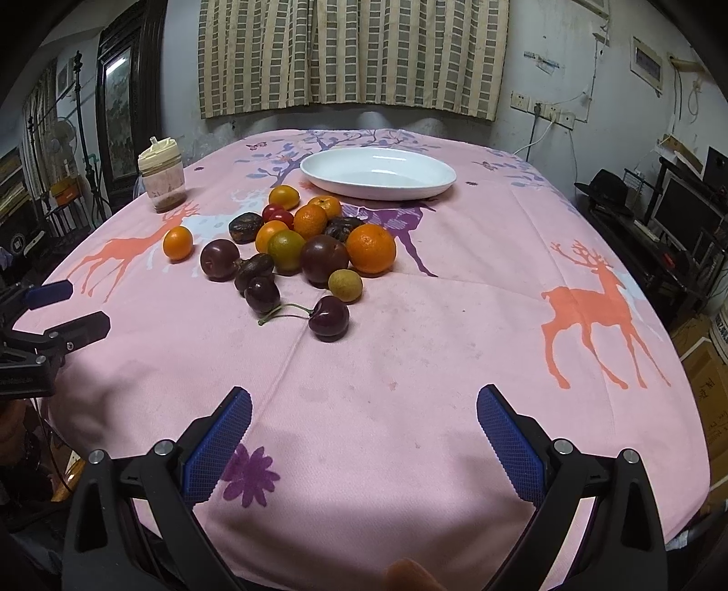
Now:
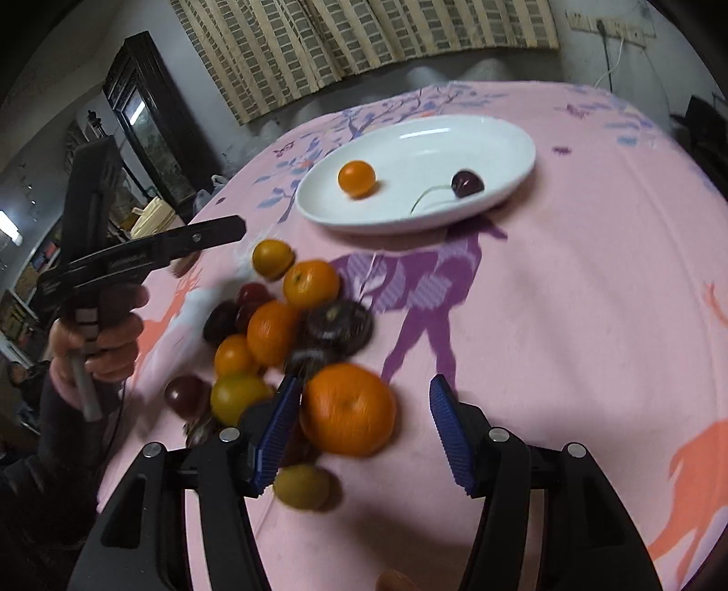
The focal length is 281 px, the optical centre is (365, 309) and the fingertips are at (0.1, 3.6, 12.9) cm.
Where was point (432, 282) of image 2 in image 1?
[396, 221]
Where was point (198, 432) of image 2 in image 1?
[251, 264]
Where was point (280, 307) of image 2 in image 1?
[317, 209]
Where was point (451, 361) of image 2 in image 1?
[412, 247]
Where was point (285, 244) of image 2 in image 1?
[296, 191]
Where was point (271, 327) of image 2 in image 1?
[314, 214]
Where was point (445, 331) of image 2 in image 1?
[407, 237]
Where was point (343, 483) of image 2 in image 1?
[366, 287]
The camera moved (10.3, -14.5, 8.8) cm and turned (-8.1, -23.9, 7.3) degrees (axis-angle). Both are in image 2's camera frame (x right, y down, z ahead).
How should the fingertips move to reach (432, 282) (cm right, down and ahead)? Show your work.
In image 1: (396, 221)
Lens distortion: small
With the camera's turn undone = (396, 221) rotated by (8.1, 23.9, -7.3) degrees = (517, 145)
Shift in y = 145 - 282 = -137 px
Pixels from centre = 145 - 309 = -164 px
Depth = (focal length * move down - pixels from centre * move ahead) / shift = (281 * (-14.5) - (-164) * 8.8) / (-137) = (-4074.5 - (-1443.2)) / (-137) = -2631.3 / (-137) = 19.2 cm
Right of the camera = (x - centre x) * depth / focal length = (432 - 365) * 19.2 / 281 = 4.6 cm
Down from the camera = (y - centre y) * depth / focal length = (282 - 309) * 19.2 / 281 = -1.8 cm
From the fingertips = (right, down, depth) - fingertips = (4.6, -1.8, 19.2) - (0.1, 3.6, 12.9) = (4.5, -5.4, 6.3) cm
Between the fingers? no
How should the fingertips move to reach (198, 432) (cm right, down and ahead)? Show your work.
In image 1: (251, 264)
Lens distortion: too large to triangulate
Depth by eye ≈ 14.1 cm
Right of the camera ≈ -10.5 cm
Down from the camera ≈ 7.7 cm
From the fingertips = (right, down, depth) - fingertips = (-10.5, 7.7, 14.1) - (0.1, 3.6, 12.9) = (-10.6, 4.1, 1.2) cm
Between the fingers? no
